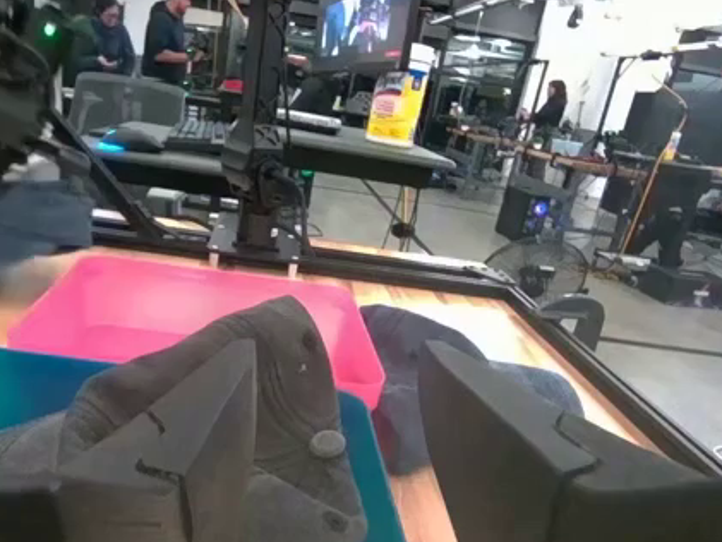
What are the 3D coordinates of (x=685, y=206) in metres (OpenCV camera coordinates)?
(2.118, -0.425, 3.918)

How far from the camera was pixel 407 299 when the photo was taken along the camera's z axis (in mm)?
761

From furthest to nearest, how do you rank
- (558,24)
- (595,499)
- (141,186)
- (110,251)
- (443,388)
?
(558,24), (141,186), (110,251), (443,388), (595,499)

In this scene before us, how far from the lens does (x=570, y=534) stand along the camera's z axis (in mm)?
64

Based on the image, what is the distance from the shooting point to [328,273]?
2.574ft

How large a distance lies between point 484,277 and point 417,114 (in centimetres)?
44.9

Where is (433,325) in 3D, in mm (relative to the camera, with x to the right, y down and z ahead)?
(80, 62, 649)

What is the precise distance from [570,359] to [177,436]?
2.172ft

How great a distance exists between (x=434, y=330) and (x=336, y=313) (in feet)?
0.519

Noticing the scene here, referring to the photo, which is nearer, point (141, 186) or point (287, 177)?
point (287, 177)

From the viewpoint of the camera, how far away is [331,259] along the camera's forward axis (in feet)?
2.673

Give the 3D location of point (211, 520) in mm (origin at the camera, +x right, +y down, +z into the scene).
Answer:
(-19, 31, 68)

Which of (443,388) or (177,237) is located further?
(177,237)

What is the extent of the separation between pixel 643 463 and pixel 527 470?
13 millimetres

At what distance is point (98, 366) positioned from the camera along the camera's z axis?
1.091 feet

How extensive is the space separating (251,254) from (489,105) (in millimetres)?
4684

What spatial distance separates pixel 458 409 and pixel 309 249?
722 millimetres

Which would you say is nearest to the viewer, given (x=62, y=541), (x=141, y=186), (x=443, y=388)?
(x=62, y=541)

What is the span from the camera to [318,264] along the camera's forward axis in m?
0.780

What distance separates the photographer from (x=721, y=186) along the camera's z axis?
4.026 m

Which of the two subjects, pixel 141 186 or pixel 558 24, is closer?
pixel 141 186

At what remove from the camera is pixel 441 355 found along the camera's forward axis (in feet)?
0.324

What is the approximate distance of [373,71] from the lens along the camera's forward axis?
1.118 metres
